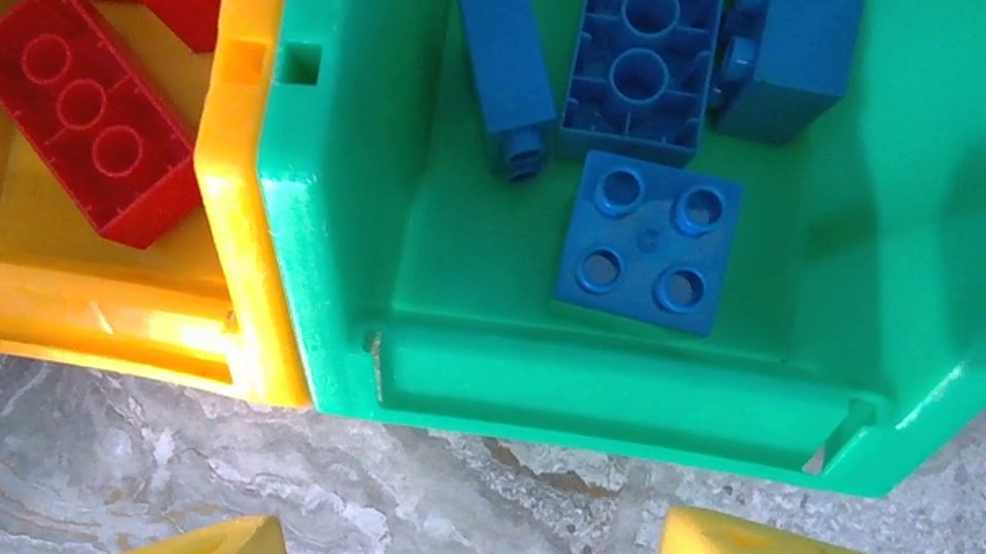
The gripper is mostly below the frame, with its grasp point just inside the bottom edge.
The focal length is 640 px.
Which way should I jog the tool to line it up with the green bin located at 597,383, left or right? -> Right.
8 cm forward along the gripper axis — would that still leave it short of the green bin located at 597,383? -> no
